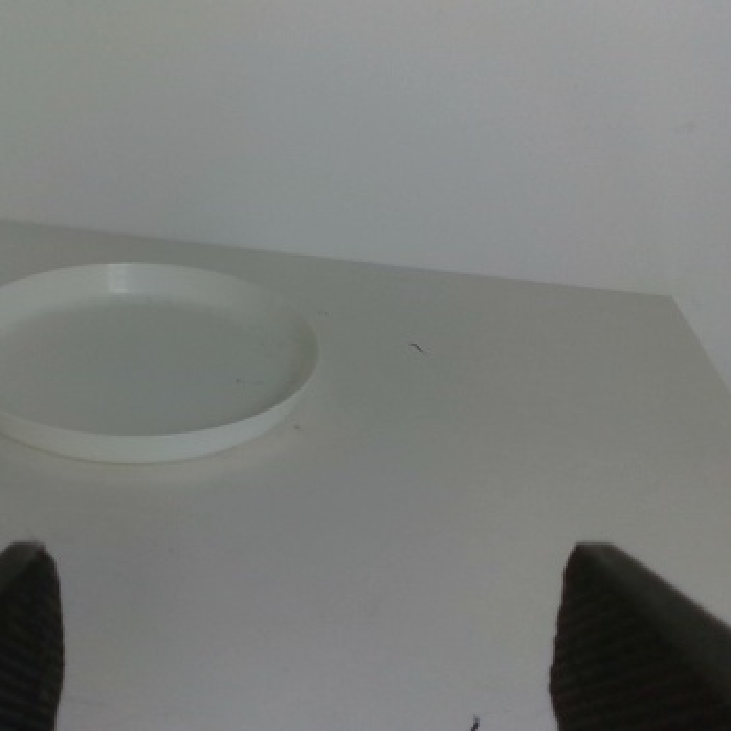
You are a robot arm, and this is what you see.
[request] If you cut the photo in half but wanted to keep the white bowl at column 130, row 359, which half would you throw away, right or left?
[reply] Right.
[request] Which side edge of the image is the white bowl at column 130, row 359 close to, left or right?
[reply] Left.
